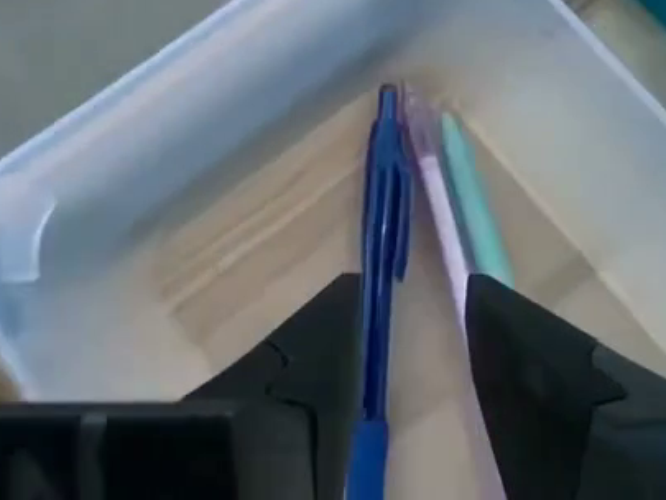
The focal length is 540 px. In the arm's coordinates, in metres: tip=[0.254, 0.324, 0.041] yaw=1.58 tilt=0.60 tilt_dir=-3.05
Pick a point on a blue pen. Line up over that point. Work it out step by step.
Blue pen: at (385, 221)
Spot straight below the gripper: (418, 313)
Offset right in the picture ≈ -0.010 m
Offset up in the picture ≈ 0.026 m
Picture right, in the arm's axes = (cos(yaw), sin(yaw)) = (cos(1.58), sin(1.58)) = (-0.009, 1.000)
Picture up, in the arm's axes = (-sin(yaw), cos(yaw)) = (-1.000, -0.009)
Move = offset right · picture right + offset up · picture up = -0.010 · (-0.009, 1.000) + 0.026 · (-1.000, -0.009) = (-0.026, -0.010) m
New position = tip + move = (0.254, 0.324) + (-0.026, -0.010) = (0.228, 0.314) m
Length of the move = √((-0.026)² + (-0.010)²) = 0.028 m
Already lined up (within 0.02 m)? 0.028 ≥ 0.02, so no
